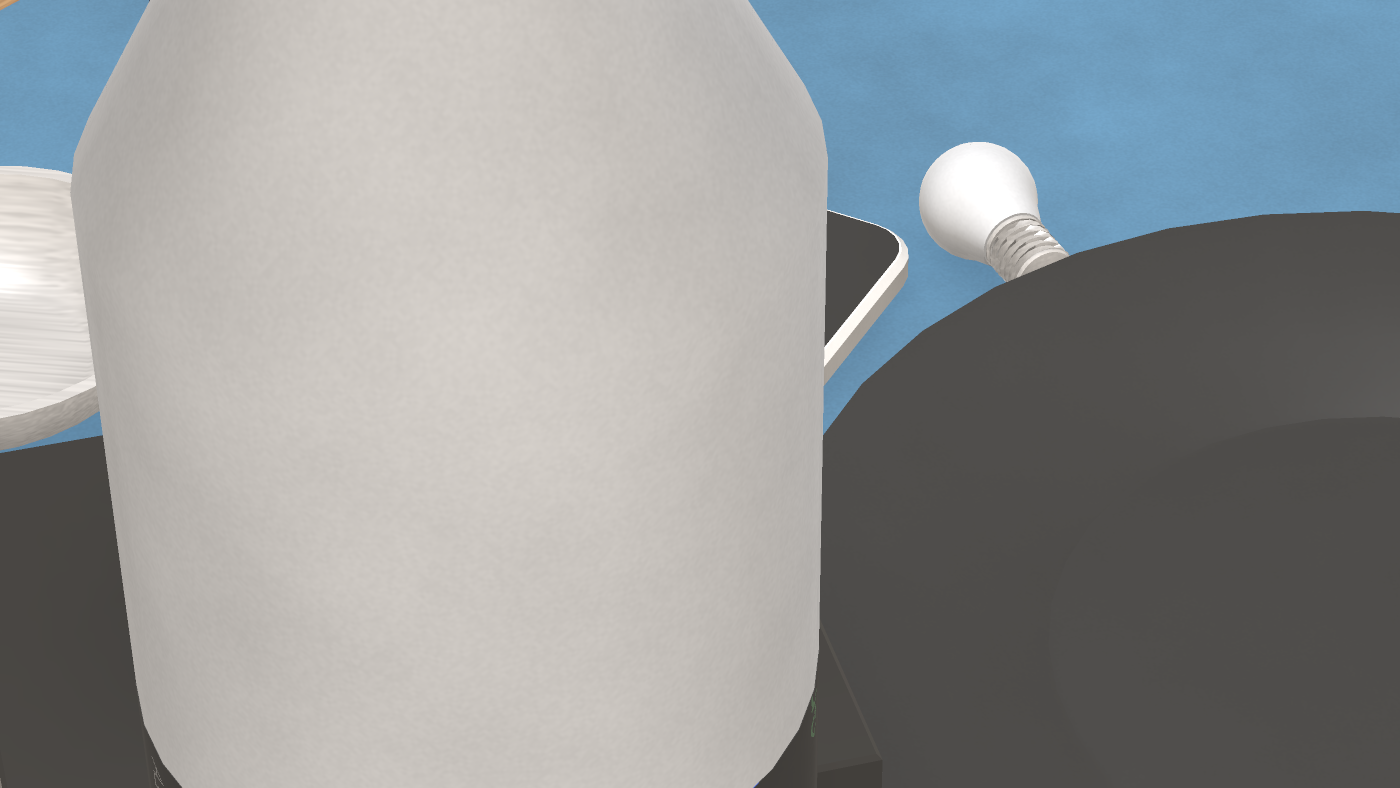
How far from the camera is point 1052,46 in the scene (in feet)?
2.887

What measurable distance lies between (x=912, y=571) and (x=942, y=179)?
0.376 feet

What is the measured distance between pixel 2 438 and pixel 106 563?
11.5cm

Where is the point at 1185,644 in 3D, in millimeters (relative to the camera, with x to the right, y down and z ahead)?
(91, 47, 716)

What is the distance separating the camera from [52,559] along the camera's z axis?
2.098 ft

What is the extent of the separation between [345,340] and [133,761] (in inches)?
8.16

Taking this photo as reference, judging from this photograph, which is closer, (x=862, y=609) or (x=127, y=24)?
(x=862, y=609)

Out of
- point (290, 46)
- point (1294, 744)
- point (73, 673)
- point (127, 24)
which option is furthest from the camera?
point (127, 24)

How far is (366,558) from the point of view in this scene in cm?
42.7

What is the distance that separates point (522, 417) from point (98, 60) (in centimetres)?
48.4

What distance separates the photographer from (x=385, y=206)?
40.8cm

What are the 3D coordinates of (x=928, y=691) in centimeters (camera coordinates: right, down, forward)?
(4.2, 5.4, 69.5)

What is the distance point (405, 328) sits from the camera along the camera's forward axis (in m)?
0.410

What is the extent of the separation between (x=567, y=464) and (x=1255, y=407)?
0.369m

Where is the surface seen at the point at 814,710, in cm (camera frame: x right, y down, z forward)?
(1.5, 4.1, 49.0)

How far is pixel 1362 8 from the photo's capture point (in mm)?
892

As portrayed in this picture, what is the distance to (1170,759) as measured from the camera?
69.2 cm

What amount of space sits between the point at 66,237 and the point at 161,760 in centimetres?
34.0

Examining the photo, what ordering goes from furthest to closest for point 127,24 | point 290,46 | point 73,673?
point 127,24 → point 73,673 → point 290,46

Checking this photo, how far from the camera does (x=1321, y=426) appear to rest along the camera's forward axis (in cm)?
76.6

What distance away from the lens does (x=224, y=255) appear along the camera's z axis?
41.5cm

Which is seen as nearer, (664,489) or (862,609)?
(664,489)

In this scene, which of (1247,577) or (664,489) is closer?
(664,489)
